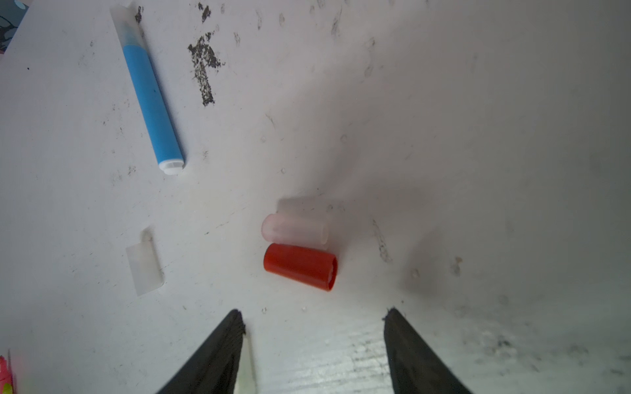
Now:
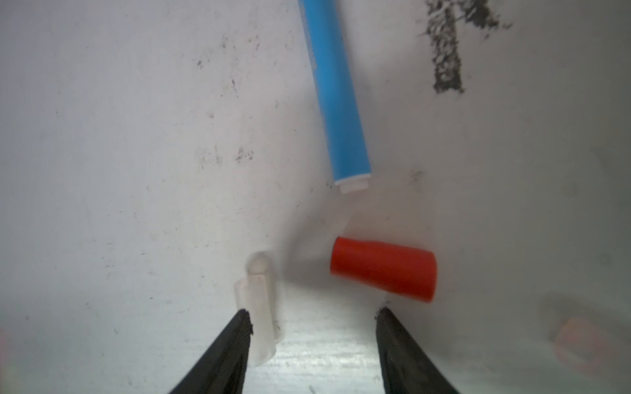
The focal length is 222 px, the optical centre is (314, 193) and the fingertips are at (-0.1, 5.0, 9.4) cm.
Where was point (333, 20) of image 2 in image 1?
[147, 82]
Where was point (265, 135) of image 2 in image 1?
[139, 154]
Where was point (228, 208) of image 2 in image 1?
[129, 205]
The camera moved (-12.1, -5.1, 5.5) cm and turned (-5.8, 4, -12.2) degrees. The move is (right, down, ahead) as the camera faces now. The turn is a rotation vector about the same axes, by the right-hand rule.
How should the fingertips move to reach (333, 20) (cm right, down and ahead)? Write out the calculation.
Match in image 1: (147, 82)
Lens distortion: small
With the camera's turn undone = (147, 82) rotated by (5.8, -4, 12.2) degrees = (142, 5)
Disparity in x = 142 - 333 = -191 px
Pixels from centre = 142 - 314 = -172 px
Depth = (focal length * move right - pixels from centre * move ahead) / disparity = (222 * (-12.1) - (-172) * 5.5) / (-191) = (-2686.2 - (-946)) / (-191) = -1740.2 / (-191) = 9.1 cm
Right of the camera ~ 0.8 cm
Down from the camera ~ -6.7 cm
From the fingertips = (right, down, depth) - fingertips = (0.8, -6.7, 9.1) - (-0.1, 5.0, 9.4) = (0.9, -11.7, -0.3) cm
Would the fingertips close on that exact spot? no
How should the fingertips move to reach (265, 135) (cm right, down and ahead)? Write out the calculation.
Match in image 1: (139, 154)
Lens distortion: small
With the camera's turn undone = (139, 154) rotated by (5.8, -4, 12.2) degrees = (122, 86)
Disparity in x = 122 - 265 = -143 px
Pixels from centre = 122 - 314 = -192 px
Depth = (focal length * move right - pixels from centre * move ahead) / disparity = (222 * (-12.1) - (-192) * 5.5) / (-143) = (-2686.2 - (-1056)) / (-143) = -1630.2 / (-143) = 11.4 cm
Right of the camera ~ -2.5 cm
Down from the camera ~ -2.8 cm
From the fingertips = (right, down, depth) - fingertips = (-2.5, -2.8, 11.4) - (-0.1, 5.0, 9.4) = (-2.4, -7.8, 2.0) cm
Would the fingertips close on that exact spot? no
